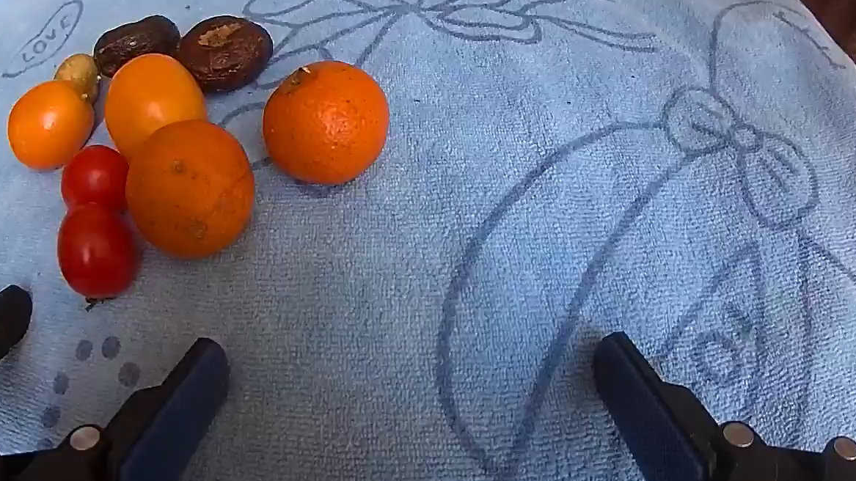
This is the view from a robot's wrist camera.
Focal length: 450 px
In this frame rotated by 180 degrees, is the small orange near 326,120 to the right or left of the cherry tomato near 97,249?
left

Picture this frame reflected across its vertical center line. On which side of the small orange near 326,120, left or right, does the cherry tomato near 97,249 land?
right

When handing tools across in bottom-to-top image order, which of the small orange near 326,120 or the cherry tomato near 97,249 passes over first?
the cherry tomato

